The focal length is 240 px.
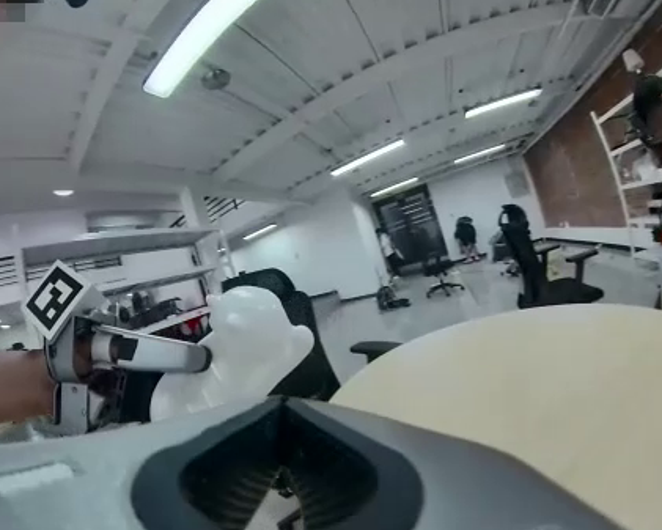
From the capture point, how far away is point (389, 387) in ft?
2.25

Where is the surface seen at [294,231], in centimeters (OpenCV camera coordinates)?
(-86.4, -81.3, 576.4)

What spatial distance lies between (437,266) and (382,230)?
1761 mm

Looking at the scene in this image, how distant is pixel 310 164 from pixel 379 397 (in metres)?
4.51

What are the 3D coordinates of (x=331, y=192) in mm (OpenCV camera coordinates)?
(26, -1664, 5470)

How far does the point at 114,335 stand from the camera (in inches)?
6.45

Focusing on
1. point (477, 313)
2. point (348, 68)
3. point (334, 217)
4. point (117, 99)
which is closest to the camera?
point (117, 99)

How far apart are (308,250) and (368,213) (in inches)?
70.75

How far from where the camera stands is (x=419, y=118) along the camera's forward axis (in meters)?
4.01

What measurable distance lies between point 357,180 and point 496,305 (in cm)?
412.4

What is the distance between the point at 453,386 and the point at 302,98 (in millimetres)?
3083

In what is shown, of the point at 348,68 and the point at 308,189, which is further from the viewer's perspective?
the point at 308,189

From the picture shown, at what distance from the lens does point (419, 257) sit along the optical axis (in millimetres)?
6056

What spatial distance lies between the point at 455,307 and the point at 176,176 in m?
4.54

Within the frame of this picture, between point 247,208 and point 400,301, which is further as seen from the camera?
point 247,208

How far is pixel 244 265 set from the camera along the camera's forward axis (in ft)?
20.34

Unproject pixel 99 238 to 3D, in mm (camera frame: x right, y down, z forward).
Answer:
(-1780, -252, 1338)

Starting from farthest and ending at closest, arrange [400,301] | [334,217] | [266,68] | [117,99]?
[334,217], [400,301], [266,68], [117,99]

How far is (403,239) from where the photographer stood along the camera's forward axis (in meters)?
6.11

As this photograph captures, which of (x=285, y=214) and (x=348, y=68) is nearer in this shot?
(x=348, y=68)

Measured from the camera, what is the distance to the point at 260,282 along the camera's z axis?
115.4cm

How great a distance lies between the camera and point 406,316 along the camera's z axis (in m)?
3.94

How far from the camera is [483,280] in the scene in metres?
4.38
